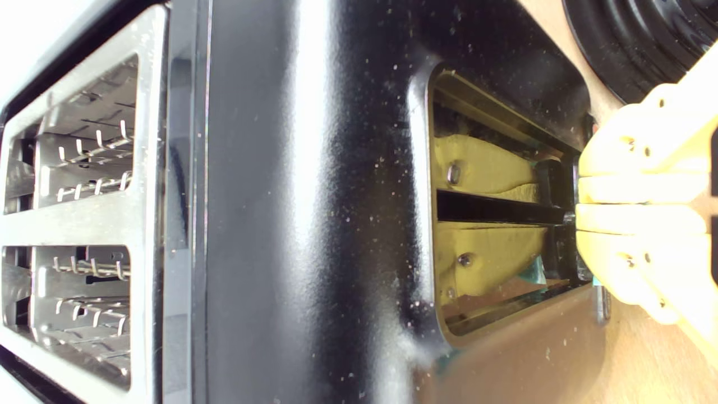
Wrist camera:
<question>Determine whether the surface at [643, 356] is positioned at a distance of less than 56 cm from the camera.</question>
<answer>yes</answer>
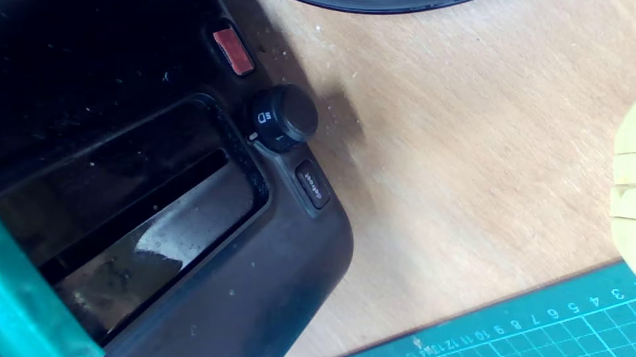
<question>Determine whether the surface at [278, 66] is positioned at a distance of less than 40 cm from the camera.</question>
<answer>yes</answer>
